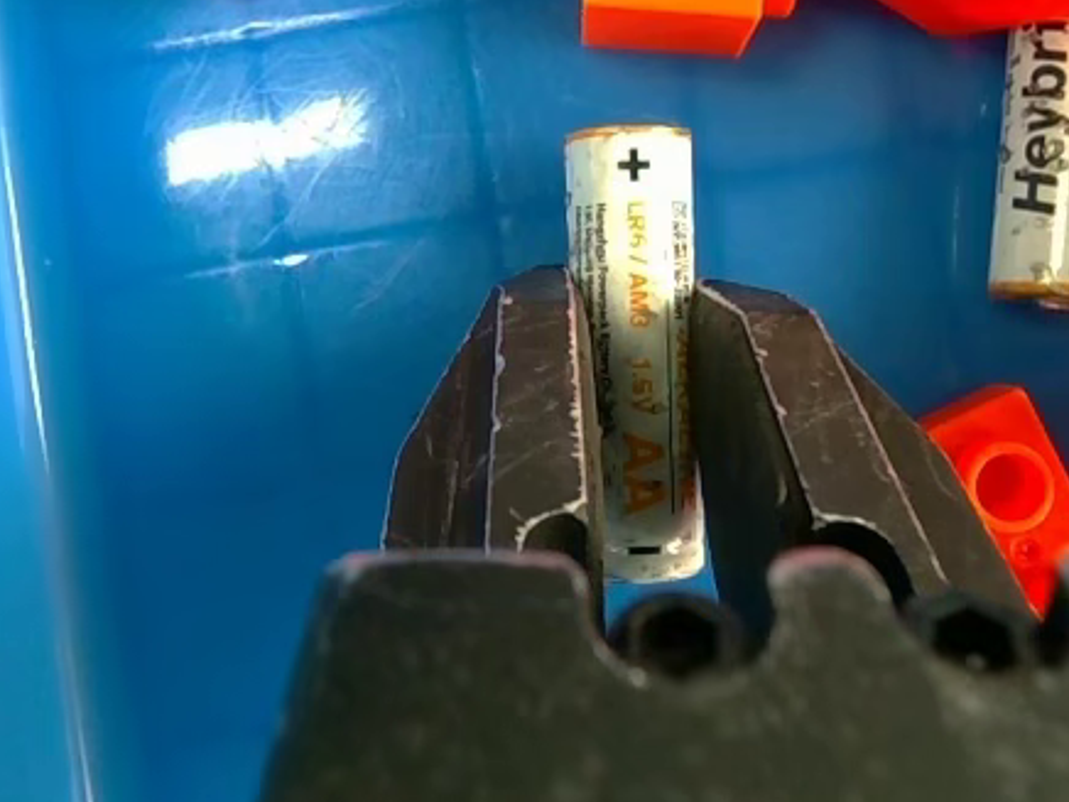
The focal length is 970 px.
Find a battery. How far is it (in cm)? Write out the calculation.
Location: (631, 172)
Opposite edges: (626, 125), (643, 579)
Size in pixels = √((643 − 626)² + (579 − 125)²) = 454 px
Real size ≈ 5.1 cm
Depth = focal length × real size ÷ size in pixels = 970 × 5.1 ÷ 454 = 10.9 cm
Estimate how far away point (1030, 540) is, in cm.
10.1
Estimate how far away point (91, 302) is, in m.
0.11
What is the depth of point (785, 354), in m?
0.09
